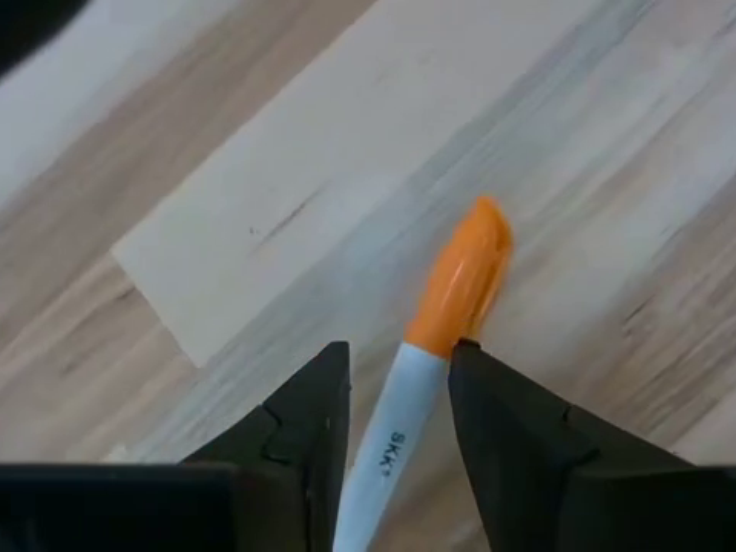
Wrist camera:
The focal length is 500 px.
How far are the orange cap at pixel column 466, row 276 and the point at column 618, row 282 from each other? Reply in plain English.
=> The distance separating the orange cap at pixel column 466, row 276 and the point at column 618, row 282 is roughly 3.7 cm.
Are the camera and the orange cap at pixel column 466, row 276 separated by more than 9 cm? Write 1 for yes and 0 for no.
=> 1
Does the gap between the lens and the point at column 469, row 25 exceed 30 cm? Write 1 for yes and 0 for no.
=> 0
